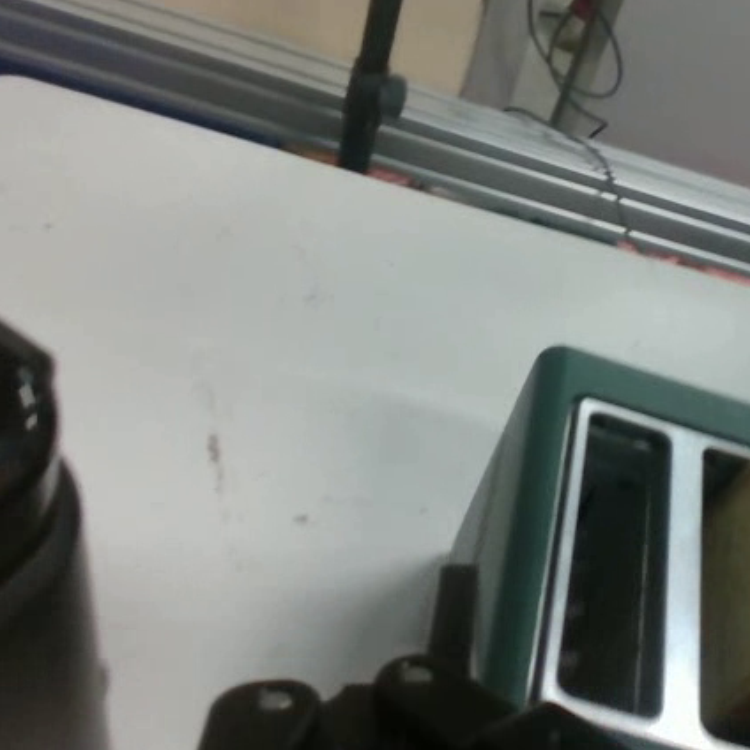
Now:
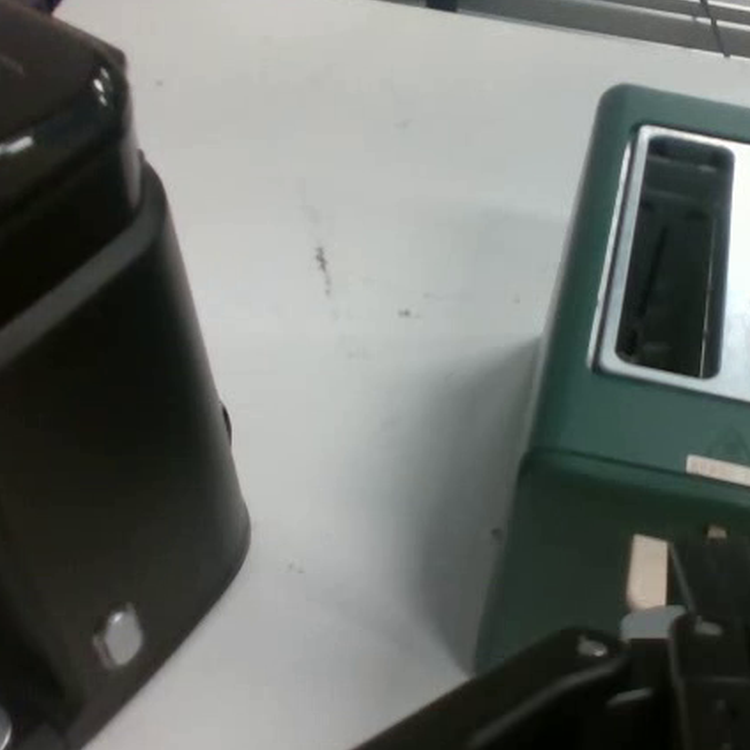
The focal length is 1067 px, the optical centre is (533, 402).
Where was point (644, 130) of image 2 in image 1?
[586, 403]
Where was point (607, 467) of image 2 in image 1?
out of view
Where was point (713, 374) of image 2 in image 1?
[656, 712]
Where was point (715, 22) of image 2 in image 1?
[619, 199]
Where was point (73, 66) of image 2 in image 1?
[3, 384]
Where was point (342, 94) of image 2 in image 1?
[249, 257]
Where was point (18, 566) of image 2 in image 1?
out of view
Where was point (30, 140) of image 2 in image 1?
out of view
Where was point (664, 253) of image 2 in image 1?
[588, 512]
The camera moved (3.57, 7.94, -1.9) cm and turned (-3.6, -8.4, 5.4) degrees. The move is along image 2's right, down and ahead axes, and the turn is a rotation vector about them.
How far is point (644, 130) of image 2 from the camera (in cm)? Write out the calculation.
Match in image 1: (586, 403)
Lens distortion: small
Without the rotation = (586, 403) rotated by (3.6, 8.4, -5.4) degrees = (742, 323)
Disparity in y = 323 − 130 = 193 px
Pixels from centre = 323 − 402 = -79 px
Depth = (focal length × move down − pixels from centre × move ahead) ÷ disparity = (1067 × 7.94 − (-79) × (-1.9)) ÷ 193 = (8471.98 − 150.1) ÷ 193 = 8321.88 ÷ 193 = 43.1 cm
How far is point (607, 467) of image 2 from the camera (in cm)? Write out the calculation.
Match in image 1: out of view, so can't triangulate
Depth by eye ≈ 32.0 cm
